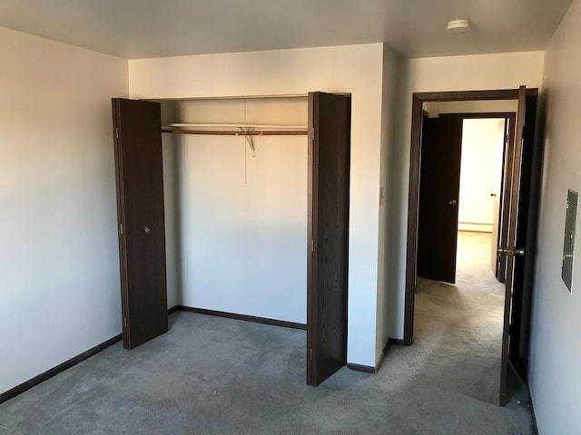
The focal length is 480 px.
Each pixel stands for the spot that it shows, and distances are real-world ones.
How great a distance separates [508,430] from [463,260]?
4.51m

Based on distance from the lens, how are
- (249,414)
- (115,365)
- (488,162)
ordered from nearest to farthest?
(249,414), (115,365), (488,162)

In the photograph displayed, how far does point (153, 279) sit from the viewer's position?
3918 millimetres

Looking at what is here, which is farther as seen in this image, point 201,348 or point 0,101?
point 201,348

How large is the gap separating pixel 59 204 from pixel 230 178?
148cm

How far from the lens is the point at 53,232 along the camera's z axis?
325 centimetres

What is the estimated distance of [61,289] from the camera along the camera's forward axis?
11.0ft

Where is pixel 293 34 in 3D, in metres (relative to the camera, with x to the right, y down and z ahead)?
(0.02, -1.11, 2.90)

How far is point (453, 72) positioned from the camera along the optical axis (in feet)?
11.5

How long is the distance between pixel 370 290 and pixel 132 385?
1.74m

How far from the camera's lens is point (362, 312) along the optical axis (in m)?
3.39

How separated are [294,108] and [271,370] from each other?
212 cm

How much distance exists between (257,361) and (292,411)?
0.74 metres

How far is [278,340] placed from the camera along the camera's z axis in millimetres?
3980

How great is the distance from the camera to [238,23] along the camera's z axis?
105 inches

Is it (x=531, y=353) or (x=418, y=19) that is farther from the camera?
(x=531, y=353)

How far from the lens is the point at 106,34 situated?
2977 mm

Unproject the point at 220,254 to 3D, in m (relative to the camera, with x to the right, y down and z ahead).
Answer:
(-0.66, 0.34, 4.46)

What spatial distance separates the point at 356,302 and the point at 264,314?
4.05ft

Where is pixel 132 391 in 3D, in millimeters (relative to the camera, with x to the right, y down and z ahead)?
(-1027, 1139, 3113)

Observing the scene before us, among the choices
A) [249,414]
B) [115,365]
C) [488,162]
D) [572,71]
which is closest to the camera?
[572,71]

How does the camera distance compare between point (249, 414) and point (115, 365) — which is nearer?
point (249, 414)

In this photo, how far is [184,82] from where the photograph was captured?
3.71m
